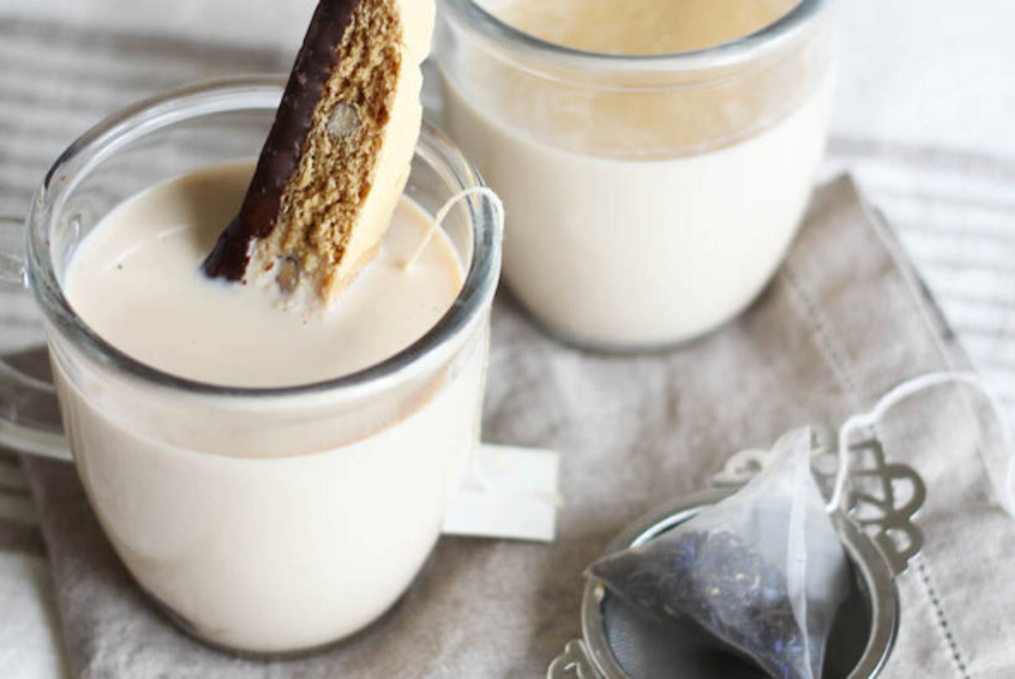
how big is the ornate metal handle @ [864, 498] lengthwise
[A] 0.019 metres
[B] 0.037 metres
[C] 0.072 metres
[B]
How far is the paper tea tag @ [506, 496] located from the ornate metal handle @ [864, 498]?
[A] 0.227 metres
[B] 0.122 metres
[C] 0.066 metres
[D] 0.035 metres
[C]
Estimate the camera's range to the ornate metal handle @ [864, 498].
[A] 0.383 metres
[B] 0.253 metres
[A]
